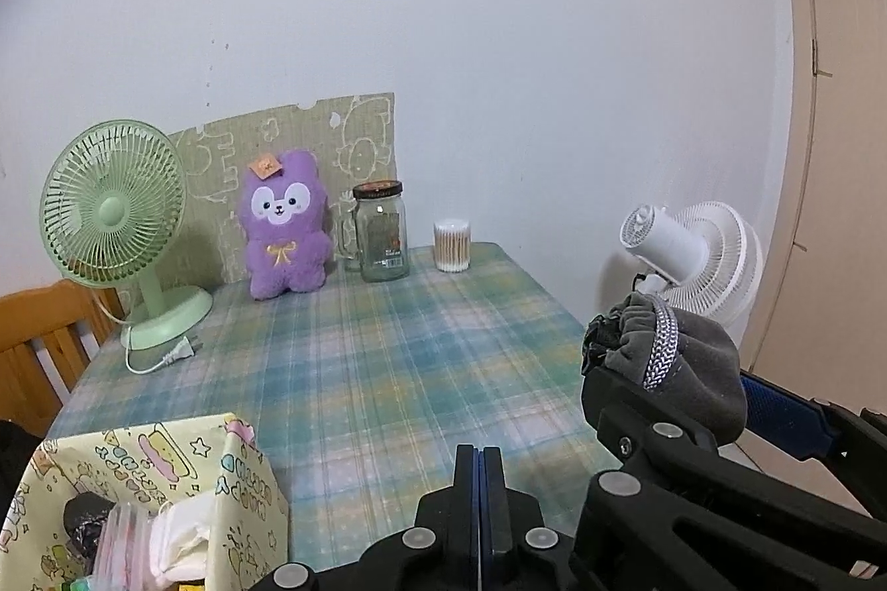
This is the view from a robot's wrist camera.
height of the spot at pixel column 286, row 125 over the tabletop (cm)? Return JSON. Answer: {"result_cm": 24.7}
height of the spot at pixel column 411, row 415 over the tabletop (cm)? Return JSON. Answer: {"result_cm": 0.0}
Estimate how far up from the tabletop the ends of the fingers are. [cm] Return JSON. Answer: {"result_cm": 14.4}
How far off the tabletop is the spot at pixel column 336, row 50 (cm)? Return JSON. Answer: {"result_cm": 36.1}
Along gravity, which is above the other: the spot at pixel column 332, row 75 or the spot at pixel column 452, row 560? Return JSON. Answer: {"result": "spot at pixel column 332, row 75"}
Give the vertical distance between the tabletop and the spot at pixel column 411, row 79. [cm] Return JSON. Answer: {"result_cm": 29.9}
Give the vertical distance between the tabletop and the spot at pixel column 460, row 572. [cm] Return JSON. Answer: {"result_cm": 17.4}
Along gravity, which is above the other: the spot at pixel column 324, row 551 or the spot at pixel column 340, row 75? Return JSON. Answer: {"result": "spot at pixel column 340, row 75"}
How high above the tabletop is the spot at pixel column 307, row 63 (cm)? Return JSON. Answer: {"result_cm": 34.6}
